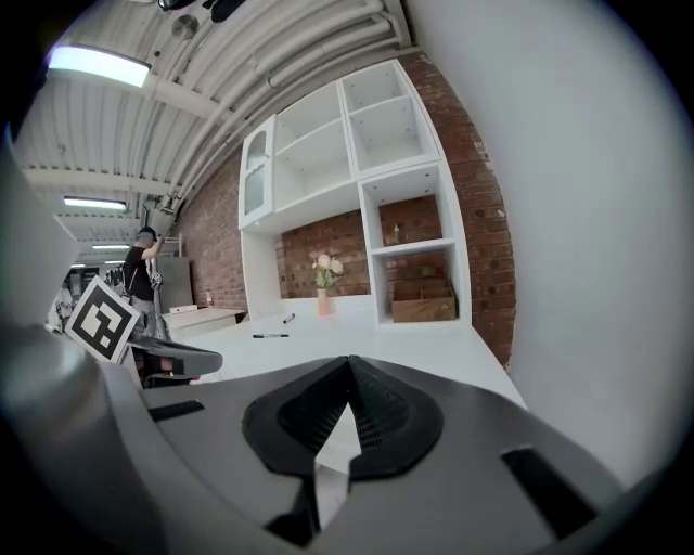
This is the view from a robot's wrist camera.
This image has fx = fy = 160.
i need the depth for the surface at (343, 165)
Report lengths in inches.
About 30.9 inches.
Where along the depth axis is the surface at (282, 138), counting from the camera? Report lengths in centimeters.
About 72.6 centimeters.
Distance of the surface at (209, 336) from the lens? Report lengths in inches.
About 21.6 inches.
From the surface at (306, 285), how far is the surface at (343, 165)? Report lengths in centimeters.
About 73.6 centimeters.
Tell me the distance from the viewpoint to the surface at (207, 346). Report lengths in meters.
About 0.449 meters.
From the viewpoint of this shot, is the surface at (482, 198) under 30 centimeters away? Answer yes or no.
No.
